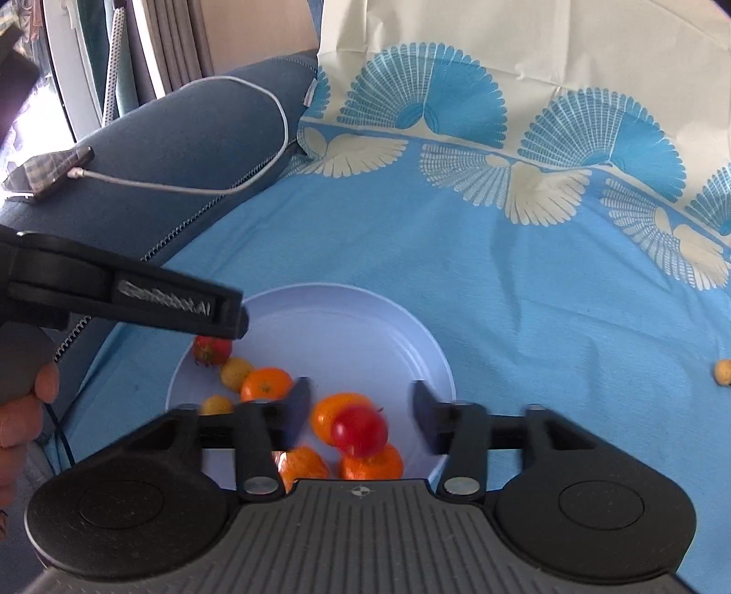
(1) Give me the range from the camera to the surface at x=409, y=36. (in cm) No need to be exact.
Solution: 40
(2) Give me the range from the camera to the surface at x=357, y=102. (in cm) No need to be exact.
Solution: 48
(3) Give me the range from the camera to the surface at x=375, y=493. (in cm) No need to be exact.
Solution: 6
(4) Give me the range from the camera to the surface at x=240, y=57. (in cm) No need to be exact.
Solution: 71
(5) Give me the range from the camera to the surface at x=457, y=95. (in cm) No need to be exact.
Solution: 43
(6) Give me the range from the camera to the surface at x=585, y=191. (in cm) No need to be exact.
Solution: 38
